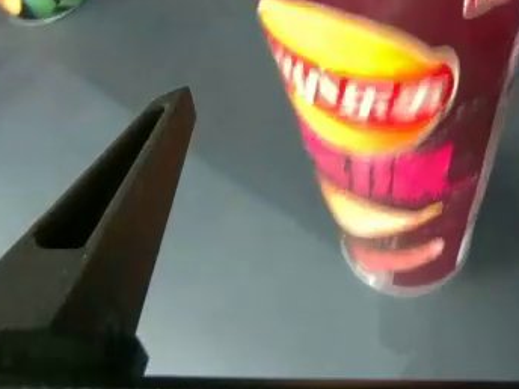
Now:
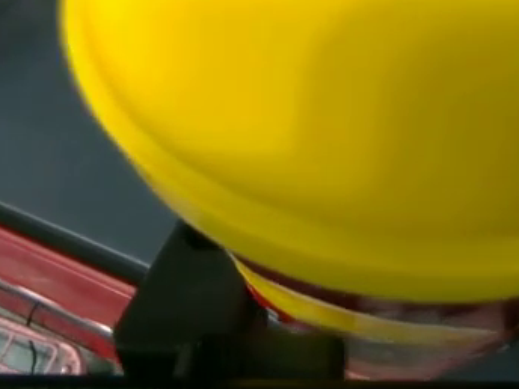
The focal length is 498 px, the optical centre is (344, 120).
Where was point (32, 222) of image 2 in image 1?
out of view
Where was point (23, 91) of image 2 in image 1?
out of view
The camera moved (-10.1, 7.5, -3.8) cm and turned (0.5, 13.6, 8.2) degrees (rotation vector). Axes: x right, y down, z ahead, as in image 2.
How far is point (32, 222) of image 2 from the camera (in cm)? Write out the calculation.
In image 1: out of view, so can't triangulate
Depth by eye: about 24.1 cm
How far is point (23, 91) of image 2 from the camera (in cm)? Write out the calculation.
In image 1: out of view, so can't triangulate
Depth by eye: about 28.6 cm
